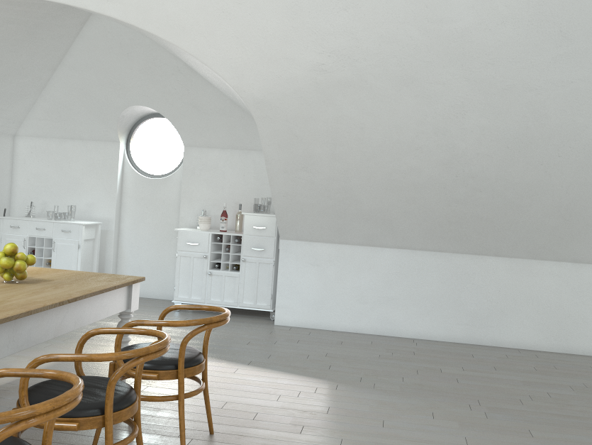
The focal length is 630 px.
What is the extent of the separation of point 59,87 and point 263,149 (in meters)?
3.03

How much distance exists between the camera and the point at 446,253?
637 centimetres

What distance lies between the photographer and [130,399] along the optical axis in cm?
266

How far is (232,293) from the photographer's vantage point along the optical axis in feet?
22.9

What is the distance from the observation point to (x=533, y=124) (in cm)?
473

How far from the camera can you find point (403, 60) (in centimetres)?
443

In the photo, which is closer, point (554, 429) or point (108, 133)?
point (554, 429)

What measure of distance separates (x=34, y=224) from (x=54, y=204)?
2.31 feet

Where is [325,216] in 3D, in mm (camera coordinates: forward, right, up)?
(6177, 287, 56)

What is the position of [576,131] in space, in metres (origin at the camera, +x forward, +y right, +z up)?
(4.72, 2.14, 0.69)

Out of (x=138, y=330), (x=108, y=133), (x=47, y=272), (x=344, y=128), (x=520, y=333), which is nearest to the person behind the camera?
(x=138, y=330)

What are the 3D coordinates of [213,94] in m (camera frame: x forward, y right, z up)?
(6.85, -0.89, 1.39)

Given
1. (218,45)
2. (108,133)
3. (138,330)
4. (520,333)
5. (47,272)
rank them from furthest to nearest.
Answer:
(108,133) → (520,333) → (218,45) → (47,272) → (138,330)

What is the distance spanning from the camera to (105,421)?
250 centimetres

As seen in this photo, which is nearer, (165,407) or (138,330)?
(138,330)

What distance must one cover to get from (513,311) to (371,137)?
2.52 m

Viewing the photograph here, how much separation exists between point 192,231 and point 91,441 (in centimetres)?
378

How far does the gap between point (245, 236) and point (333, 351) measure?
183cm

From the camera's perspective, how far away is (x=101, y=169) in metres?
7.71

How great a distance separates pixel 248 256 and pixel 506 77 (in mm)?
3519

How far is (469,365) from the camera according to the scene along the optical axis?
18.0 feet

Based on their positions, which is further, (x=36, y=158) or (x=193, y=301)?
(x=36, y=158)

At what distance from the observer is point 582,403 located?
4577 millimetres
